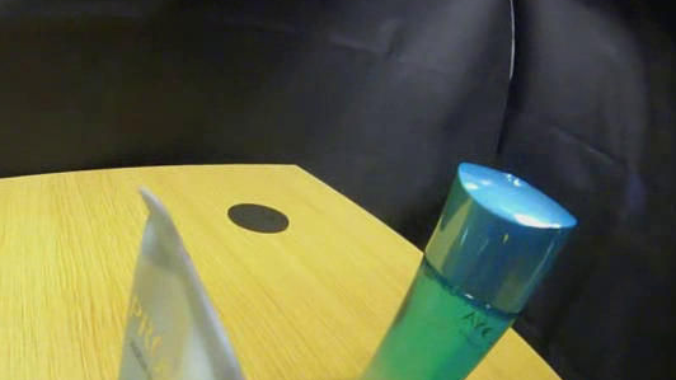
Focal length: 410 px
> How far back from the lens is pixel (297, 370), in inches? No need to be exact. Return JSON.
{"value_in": 8}
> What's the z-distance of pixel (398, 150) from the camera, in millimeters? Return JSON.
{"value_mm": 555}
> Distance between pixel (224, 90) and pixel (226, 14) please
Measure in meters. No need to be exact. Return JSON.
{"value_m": 0.09}
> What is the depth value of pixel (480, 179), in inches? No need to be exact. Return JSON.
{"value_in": 4}
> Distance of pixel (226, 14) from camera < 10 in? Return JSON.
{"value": false}
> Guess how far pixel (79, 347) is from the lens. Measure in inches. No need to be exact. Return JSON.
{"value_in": 6}
